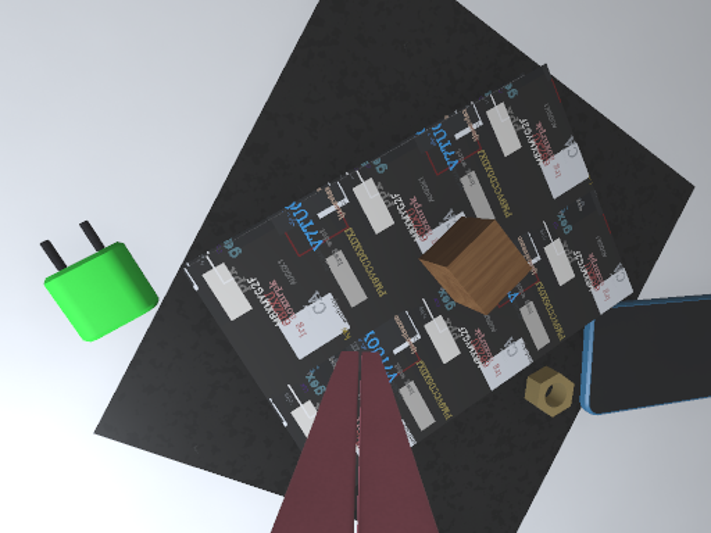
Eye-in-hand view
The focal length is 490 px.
(1) Identify the one closer to the camera: the point at (400, 240) or the phone at (647, 354).
A: the point at (400, 240)
B: the phone at (647, 354)
Solution: A: the point at (400, 240)
(2) Identify the one closer to the camera: the nut at (554, 397) or the cube at (477, 263).
A: the nut
B: the cube
Solution: B: the cube
(3) Identify the one closer to the camera: the charger at (99, 288) or the book at (382, 285).
A: the charger
B: the book
Solution: A: the charger
(4) Identify the one closer to the camera: the point at (210, 386) or the point at (549, 458).
A: the point at (549, 458)
B: the point at (210, 386)
Solution: B: the point at (210, 386)
(5) Identify the one closer to the camera: the point at (707, 217) or the point at (343, 142).
A: the point at (343, 142)
B: the point at (707, 217)
Solution: A: the point at (343, 142)
(6) What's the camera's distance to the point at (178, 183)?
A: 47.1 cm
B: 24.9 cm
Solution: B: 24.9 cm
